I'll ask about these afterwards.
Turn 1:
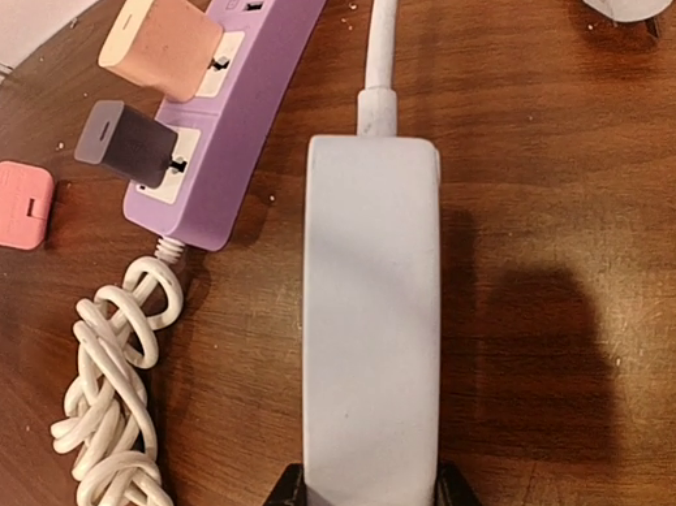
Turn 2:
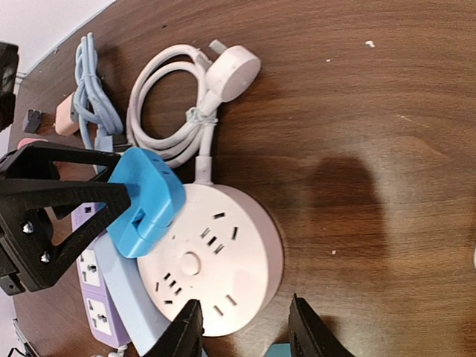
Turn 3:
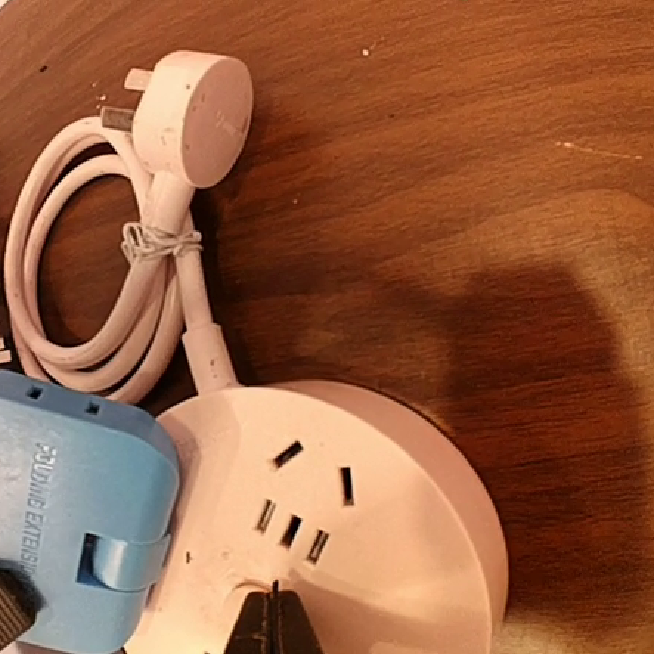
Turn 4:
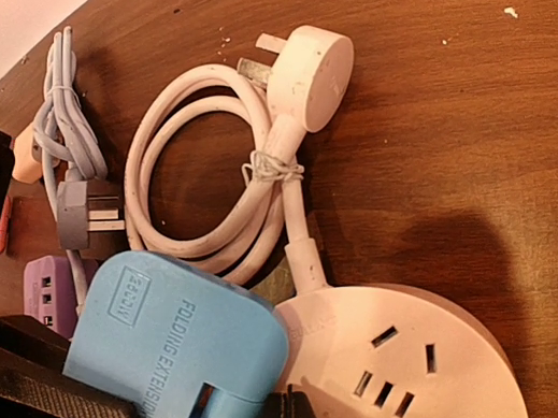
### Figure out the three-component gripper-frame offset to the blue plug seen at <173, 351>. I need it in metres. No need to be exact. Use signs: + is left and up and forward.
[+0.03, +0.02, +0.00]

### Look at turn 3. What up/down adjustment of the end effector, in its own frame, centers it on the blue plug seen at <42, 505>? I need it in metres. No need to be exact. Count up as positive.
+0.02

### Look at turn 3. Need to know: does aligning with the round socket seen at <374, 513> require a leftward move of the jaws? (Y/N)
N

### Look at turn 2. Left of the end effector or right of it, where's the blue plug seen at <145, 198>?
left

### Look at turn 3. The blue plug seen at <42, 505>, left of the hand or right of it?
left

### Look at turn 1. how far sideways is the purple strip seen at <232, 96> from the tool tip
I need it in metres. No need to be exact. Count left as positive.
+0.06

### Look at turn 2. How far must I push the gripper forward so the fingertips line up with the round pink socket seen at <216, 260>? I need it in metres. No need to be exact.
0.05

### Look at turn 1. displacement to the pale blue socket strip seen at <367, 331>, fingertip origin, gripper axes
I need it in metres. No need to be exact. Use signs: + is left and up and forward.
[+0.00, +0.04, +0.01]

